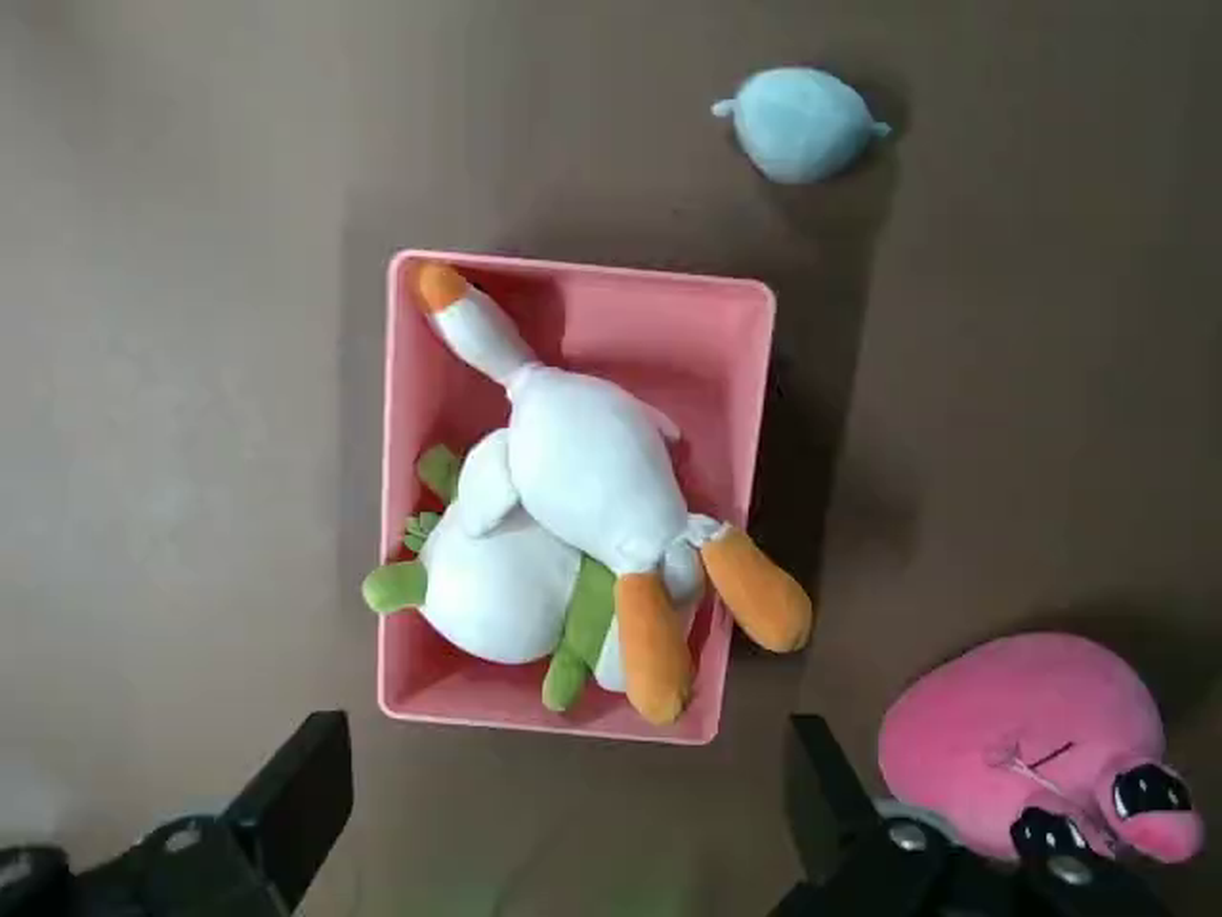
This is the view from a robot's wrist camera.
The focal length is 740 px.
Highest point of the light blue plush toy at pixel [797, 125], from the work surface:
60mm
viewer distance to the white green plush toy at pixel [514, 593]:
492mm
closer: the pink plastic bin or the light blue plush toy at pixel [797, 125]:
the light blue plush toy
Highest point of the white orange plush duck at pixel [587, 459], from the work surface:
179mm
